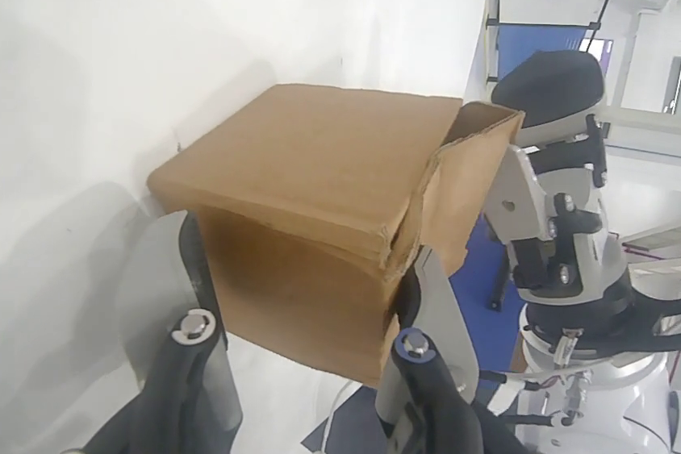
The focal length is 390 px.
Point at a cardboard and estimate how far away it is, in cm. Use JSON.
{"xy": [315, 196], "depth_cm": 10.6}
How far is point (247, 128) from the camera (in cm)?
13.8
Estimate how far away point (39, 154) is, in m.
0.091
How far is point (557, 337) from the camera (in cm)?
22.5
